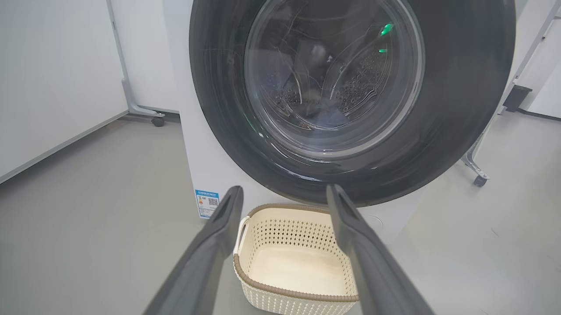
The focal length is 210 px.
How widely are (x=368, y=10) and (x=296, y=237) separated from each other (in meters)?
0.480

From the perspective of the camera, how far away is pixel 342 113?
0.420m

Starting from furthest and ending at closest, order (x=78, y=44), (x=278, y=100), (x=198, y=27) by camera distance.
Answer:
(x=78, y=44) → (x=278, y=100) → (x=198, y=27)

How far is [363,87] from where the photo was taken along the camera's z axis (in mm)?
392

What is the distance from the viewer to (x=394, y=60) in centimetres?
35.6

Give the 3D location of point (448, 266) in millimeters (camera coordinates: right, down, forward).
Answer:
(524, 311, 658)

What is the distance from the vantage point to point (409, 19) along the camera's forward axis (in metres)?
0.314

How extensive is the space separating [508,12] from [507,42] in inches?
1.25

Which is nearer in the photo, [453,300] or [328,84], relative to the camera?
[328,84]

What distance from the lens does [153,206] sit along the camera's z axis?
0.570 m

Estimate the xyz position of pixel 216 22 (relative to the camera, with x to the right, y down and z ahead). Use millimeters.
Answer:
(-98, -219, 313)

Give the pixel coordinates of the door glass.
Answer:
[333, 78]

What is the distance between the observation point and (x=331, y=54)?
371 millimetres

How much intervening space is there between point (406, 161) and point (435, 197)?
77.0 cm

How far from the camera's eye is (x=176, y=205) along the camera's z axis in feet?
1.939

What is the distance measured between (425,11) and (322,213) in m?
0.401

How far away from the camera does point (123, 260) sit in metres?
0.446

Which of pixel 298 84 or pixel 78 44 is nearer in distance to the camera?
pixel 298 84

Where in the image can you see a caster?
[480,179]
